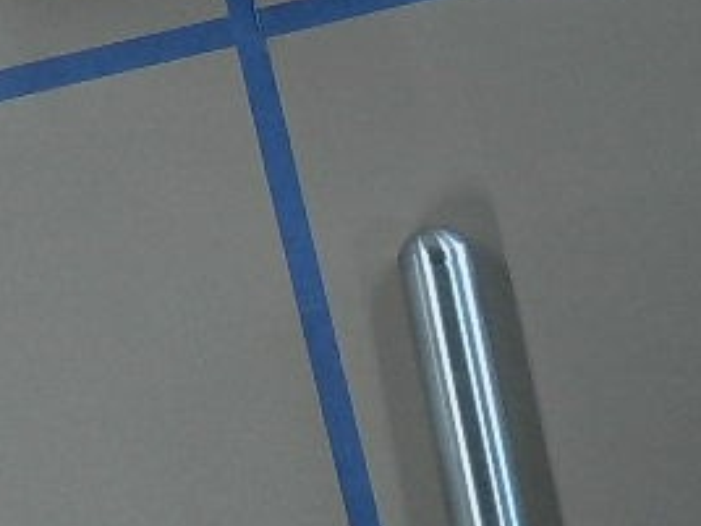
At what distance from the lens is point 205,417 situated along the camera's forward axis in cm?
39.4

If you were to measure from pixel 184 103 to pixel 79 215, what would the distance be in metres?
0.050

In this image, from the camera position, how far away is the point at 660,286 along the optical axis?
39.1 cm

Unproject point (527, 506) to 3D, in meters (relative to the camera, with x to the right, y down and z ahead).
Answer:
(0.057, 0.079, 0.390)

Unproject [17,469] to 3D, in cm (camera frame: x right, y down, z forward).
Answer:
(-10.8, 6.7, 39.5)

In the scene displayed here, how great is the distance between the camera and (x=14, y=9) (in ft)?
1.307

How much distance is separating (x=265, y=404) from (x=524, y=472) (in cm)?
8.7

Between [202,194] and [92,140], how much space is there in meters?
0.040

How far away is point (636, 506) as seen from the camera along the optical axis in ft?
1.278

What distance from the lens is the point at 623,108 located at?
0.392 m

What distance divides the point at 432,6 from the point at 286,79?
0.053 metres

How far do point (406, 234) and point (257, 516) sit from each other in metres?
0.104

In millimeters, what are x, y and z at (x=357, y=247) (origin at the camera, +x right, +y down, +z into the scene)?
(2, -5, 394)

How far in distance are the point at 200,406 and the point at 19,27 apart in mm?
136

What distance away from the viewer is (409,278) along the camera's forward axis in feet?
1.256

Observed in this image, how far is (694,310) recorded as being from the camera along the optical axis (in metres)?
0.390

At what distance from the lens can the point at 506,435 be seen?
0.379 m

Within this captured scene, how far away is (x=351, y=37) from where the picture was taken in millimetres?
395
